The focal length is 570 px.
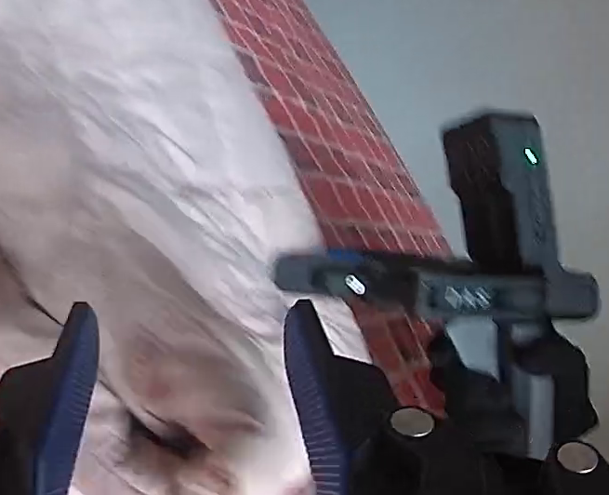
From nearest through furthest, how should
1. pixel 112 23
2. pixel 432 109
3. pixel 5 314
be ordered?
1. pixel 5 314
2. pixel 112 23
3. pixel 432 109

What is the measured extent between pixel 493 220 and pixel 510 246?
0.017 meters

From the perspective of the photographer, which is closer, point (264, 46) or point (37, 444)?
point (37, 444)

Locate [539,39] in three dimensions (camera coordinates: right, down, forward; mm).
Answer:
(538, -430, 1123)

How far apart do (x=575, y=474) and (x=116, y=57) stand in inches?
9.64

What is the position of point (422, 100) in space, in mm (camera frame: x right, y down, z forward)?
(283, -330, 1277)

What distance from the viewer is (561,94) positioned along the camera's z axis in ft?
3.658

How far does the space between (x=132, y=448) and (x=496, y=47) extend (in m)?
1.204

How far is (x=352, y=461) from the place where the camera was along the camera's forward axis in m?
0.082

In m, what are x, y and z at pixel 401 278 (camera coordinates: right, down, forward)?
(0.043, 0.014, 0.252)

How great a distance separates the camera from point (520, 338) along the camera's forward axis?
0.302 m

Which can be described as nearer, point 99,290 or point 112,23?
point 99,290

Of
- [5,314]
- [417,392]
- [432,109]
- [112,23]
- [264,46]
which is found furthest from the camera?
[432,109]

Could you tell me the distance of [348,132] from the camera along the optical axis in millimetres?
705

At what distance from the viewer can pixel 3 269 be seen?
21.2 centimetres

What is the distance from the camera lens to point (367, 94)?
4.419 ft

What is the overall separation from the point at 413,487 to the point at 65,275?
17.2 centimetres

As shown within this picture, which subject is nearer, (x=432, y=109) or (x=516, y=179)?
(x=516, y=179)

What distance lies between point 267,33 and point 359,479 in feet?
2.185

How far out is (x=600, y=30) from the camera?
1046 mm

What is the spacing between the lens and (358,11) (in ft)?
4.420

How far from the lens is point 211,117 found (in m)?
0.273

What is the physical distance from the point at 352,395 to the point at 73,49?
20.5 centimetres
